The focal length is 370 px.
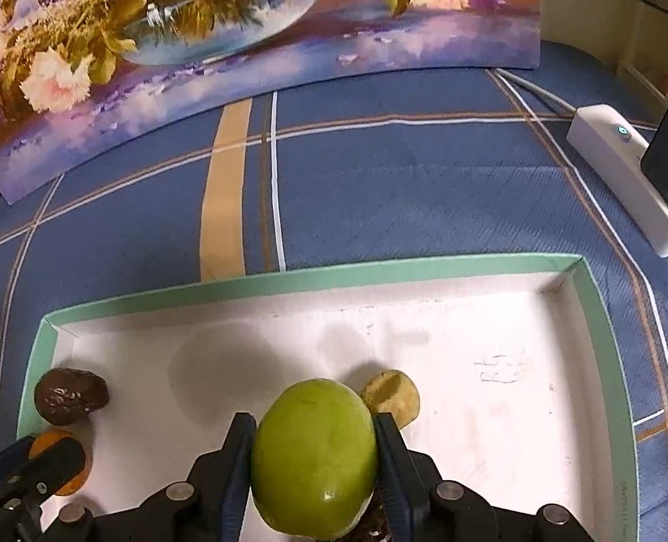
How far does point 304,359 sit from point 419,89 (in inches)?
9.11

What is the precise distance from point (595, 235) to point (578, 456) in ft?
0.413

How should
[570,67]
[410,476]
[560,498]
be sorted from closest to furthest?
[410,476]
[560,498]
[570,67]

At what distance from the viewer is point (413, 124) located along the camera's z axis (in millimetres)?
240

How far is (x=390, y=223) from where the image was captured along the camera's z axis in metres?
0.191

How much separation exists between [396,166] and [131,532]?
21.7 cm

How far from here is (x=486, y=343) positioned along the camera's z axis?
6.10 inches

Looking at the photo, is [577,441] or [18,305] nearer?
[577,441]

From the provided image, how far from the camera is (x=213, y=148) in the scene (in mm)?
254

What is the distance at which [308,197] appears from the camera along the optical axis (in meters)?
0.207

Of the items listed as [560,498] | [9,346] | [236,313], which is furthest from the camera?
[9,346]

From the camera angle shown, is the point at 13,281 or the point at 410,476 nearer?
the point at 410,476

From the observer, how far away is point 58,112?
25.4 cm

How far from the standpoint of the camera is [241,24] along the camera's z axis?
241 mm

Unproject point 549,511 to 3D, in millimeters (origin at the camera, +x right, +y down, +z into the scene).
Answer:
(49, 50, 57)

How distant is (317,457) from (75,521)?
0.062 m

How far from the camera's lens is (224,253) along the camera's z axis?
0.636 feet

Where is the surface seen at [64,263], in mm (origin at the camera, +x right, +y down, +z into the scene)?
(-202, -14, 223)

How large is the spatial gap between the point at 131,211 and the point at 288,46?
181mm

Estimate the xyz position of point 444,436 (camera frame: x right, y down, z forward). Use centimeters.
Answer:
(4.7, 6.7, 13.7)

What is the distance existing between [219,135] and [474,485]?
0.915 ft

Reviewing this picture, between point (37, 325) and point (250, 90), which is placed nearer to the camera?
point (37, 325)

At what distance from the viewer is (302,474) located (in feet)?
0.268
